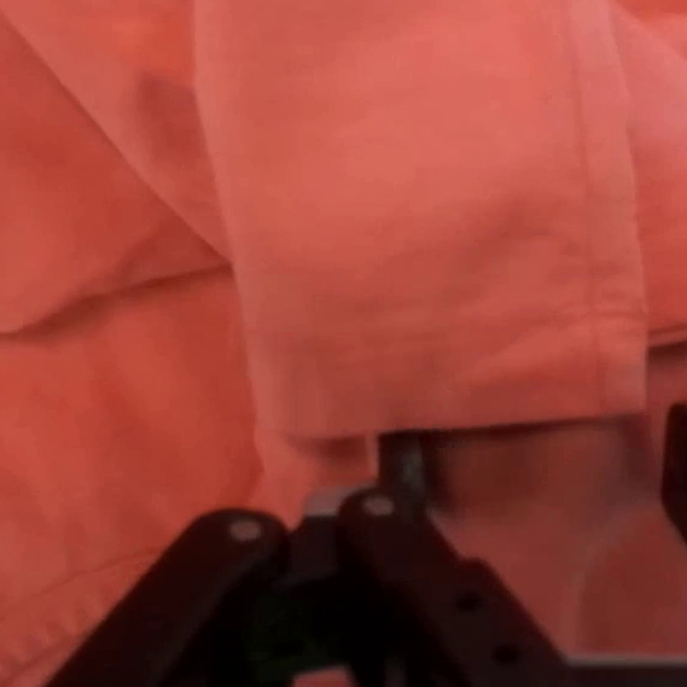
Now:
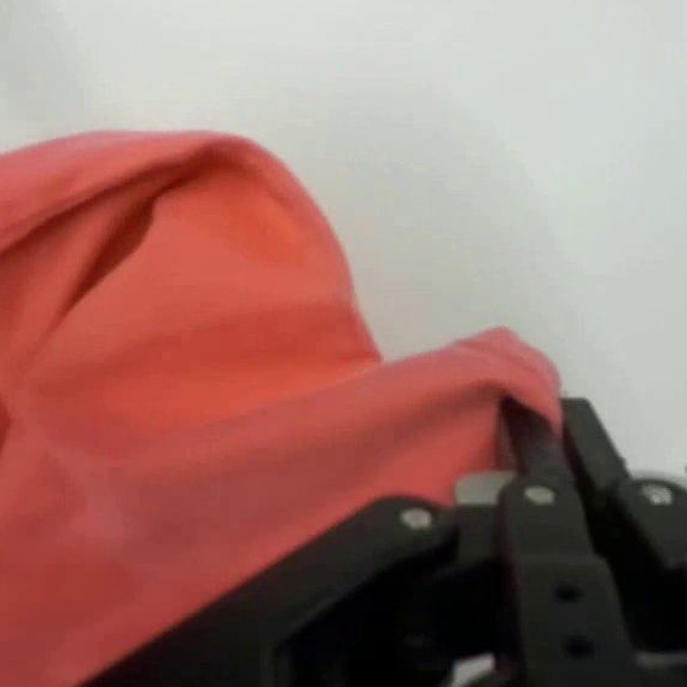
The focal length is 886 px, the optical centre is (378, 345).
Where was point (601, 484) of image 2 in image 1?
on the gripper
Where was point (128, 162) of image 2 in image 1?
out of view
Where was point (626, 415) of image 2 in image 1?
out of view
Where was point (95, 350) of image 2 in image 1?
out of view
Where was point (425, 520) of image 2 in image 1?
on the gripper
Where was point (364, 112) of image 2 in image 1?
out of view
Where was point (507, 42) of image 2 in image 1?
out of view
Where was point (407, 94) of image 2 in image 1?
out of view
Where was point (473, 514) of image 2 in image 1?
on the gripper
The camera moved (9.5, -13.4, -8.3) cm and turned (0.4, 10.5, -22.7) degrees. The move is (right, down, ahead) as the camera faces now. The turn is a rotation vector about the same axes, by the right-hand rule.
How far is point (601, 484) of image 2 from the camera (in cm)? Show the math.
Same point in image 1: it moves with the camera, so can't triangulate
Depth by eye ≈ 13.4 cm
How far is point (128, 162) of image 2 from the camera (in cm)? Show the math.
Same point in image 1: out of view, so can't triangulate
Depth by eye ≈ 20.8 cm
